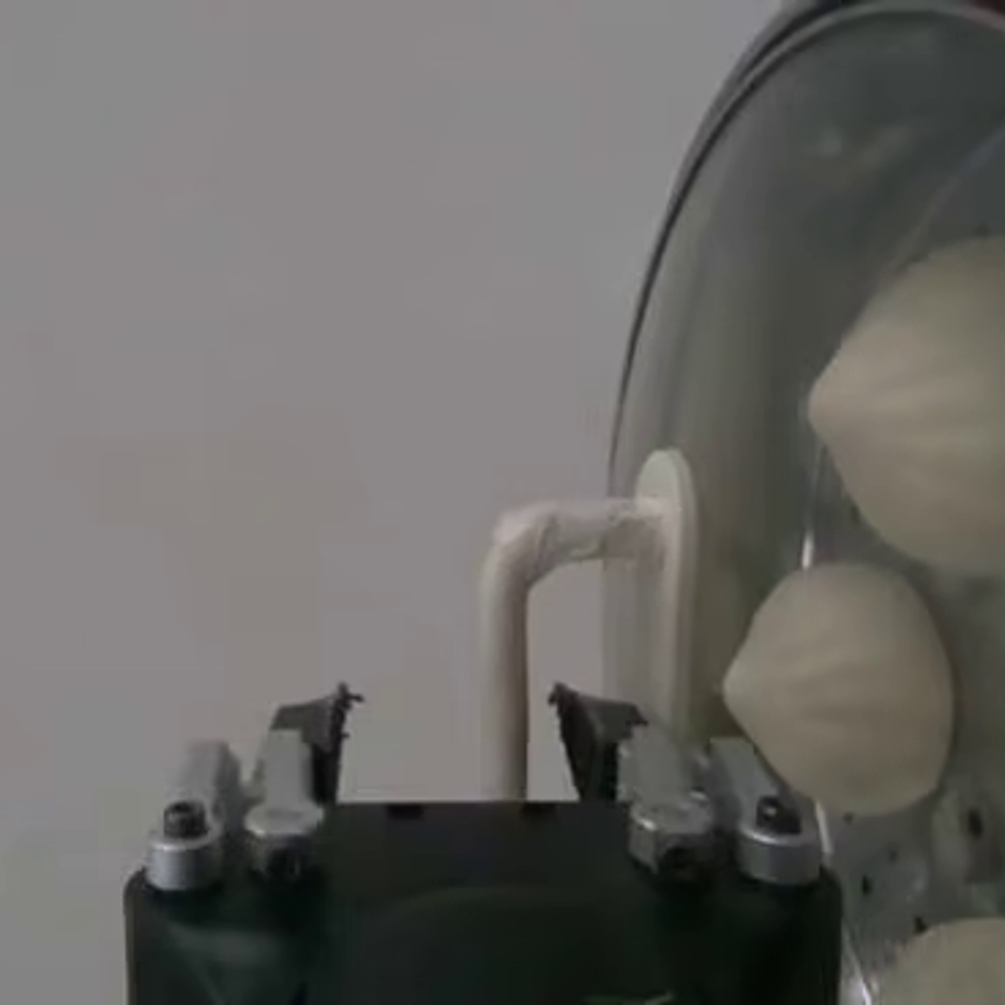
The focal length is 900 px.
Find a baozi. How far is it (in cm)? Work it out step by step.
Pixel: (837, 678)
Endpoints: (838, 566), (838, 807)
Size in pixels = 807 - 566 = 241 px
Physical size: about 7.2 cm
Distance = focal length * physical size / size in pixels = 900 * 7.2 / 241 = 26.9 cm
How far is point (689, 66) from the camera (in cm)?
52.9
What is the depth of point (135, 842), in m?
0.514
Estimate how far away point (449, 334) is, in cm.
52.3
